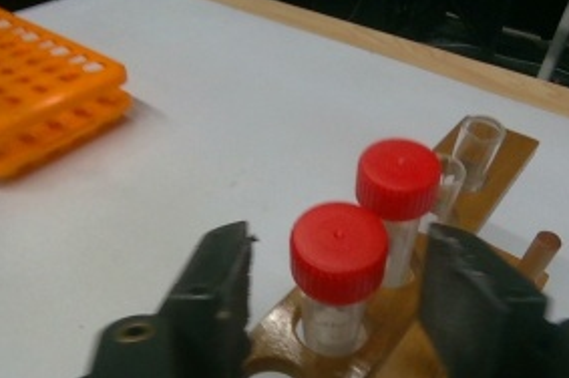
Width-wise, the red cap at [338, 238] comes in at 0.02 m.
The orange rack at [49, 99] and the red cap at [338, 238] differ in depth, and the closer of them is the red cap.
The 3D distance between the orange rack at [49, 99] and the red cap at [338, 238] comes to 0.29 m.
